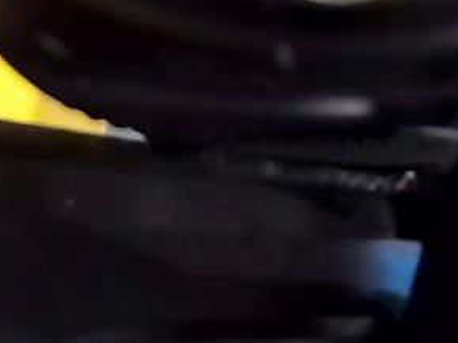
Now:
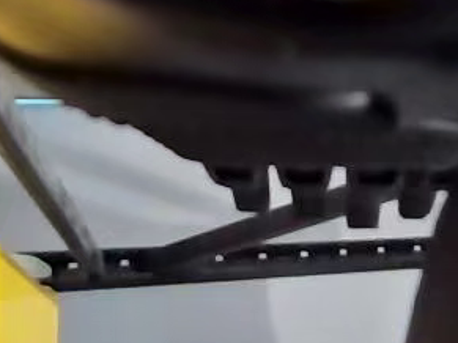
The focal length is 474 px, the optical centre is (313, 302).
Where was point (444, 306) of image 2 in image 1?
on the gripper
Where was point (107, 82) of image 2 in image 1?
on the gripper
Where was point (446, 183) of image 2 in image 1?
on the gripper
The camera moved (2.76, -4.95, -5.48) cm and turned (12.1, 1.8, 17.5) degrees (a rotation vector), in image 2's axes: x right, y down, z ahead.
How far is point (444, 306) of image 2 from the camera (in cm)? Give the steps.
Same point in image 1: it moves with the camera, so can't triangulate
Depth by eye ≈ 6.1 cm
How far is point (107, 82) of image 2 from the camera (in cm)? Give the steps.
Same point in image 1: it moves with the camera, so can't triangulate
Depth by eye ≈ 4.6 cm
